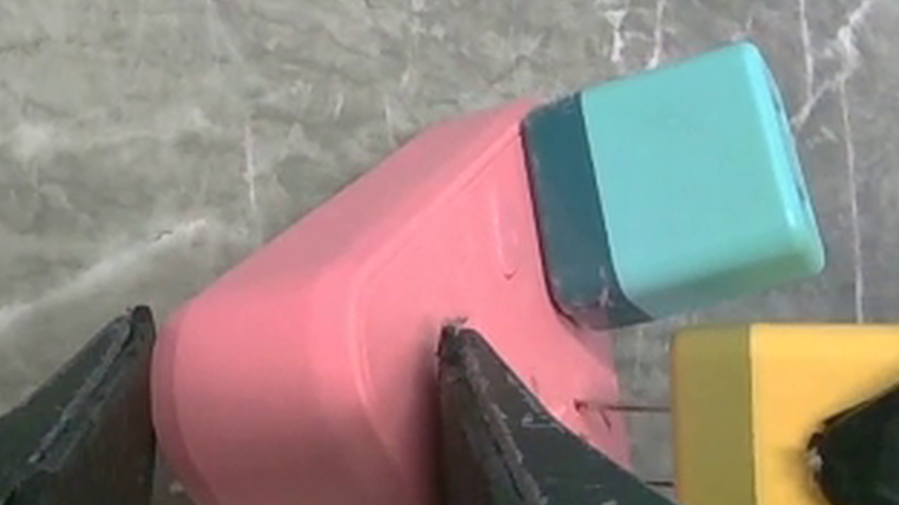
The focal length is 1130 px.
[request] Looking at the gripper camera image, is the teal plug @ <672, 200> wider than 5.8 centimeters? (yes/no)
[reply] No
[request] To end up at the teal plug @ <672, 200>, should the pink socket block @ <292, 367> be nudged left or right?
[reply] right
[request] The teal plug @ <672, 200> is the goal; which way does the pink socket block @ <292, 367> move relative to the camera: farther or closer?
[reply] farther
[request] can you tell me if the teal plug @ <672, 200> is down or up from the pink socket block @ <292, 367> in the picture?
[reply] up
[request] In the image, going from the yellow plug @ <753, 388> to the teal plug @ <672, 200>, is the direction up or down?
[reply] up
